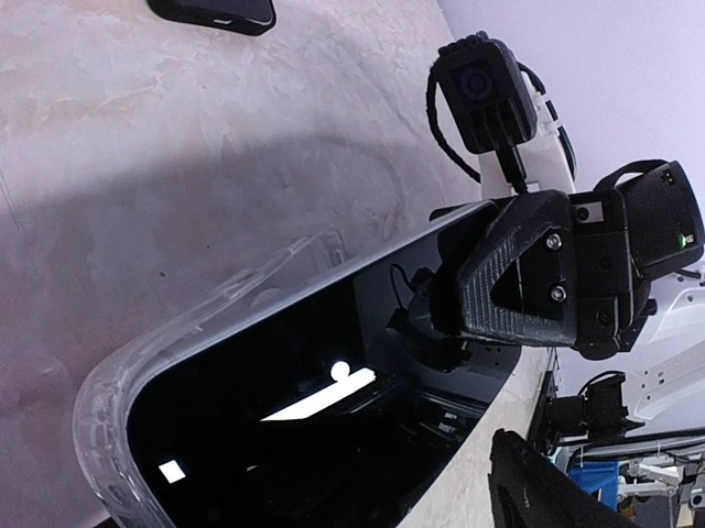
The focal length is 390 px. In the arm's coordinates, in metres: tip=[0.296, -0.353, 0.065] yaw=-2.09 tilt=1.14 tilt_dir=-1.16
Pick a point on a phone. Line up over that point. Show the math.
Phone: at (248, 17)
Going straight down, the gripper lands at: (358, 456)
Error right in the picture ≈ -0.030 m
Error up in the picture ≈ 0.187 m
Picture right, in the arm's axes = (cos(yaw), sin(yaw)) = (cos(-2.09), sin(-2.09)) = (-0.496, -0.868)
Picture up, in the arm's axes = (-sin(yaw), cos(yaw)) = (0.868, -0.496)
Move = error right × picture right + error up × picture up = -0.030 × (-0.496, -0.868) + 0.187 × (0.868, -0.496) = (0.177, -0.067) m
Goal = tip + move = (0.296, -0.353) + (0.177, -0.067) = (0.473, -0.420) m
Length of the move = √(0.177² + (-0.067)²) = 0.189 m
Lined up before the move (within 0.02 m)? 0.189 ≥ 0.02, so no
